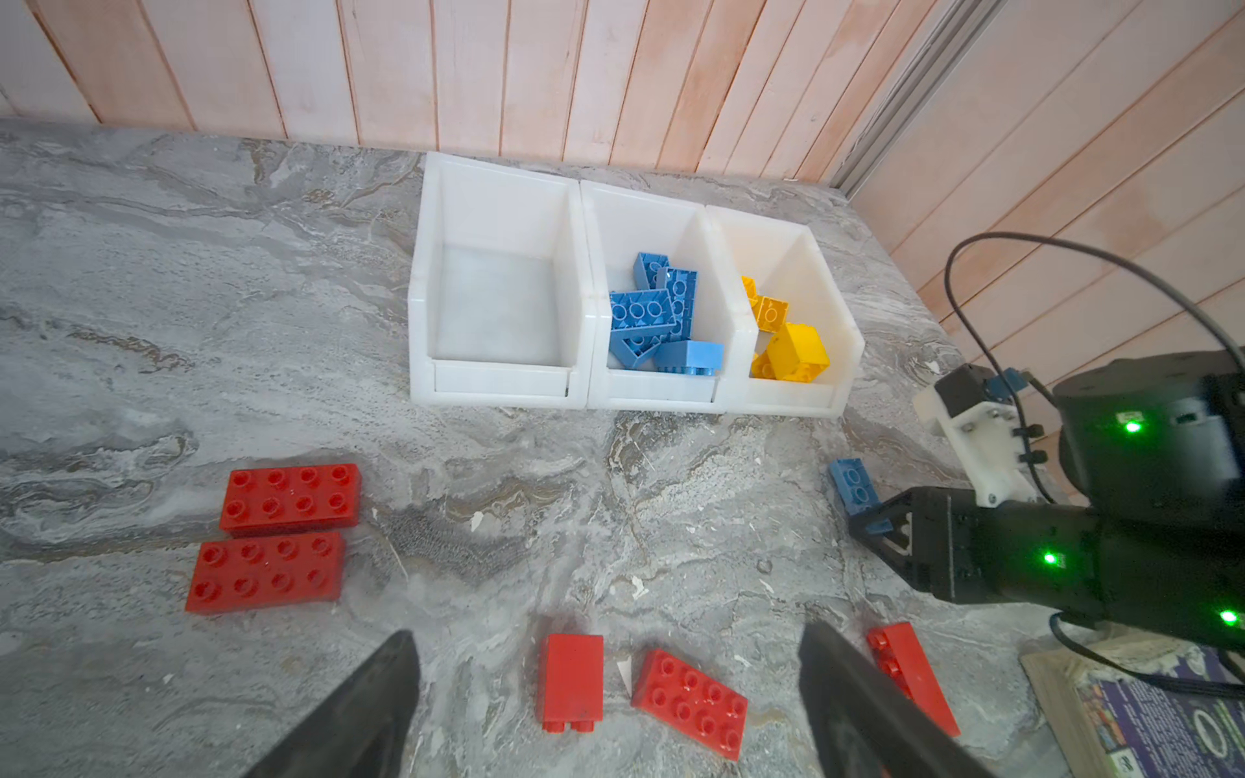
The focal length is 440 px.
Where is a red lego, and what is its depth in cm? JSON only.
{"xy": [681, 695], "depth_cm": 26.1}
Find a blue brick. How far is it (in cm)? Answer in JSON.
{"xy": [853, 484], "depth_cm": 38.6}
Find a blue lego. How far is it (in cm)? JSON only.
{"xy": [642, 312], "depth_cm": 36.0}
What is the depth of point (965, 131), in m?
0.587
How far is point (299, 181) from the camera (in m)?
0.390
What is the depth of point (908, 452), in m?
0.445
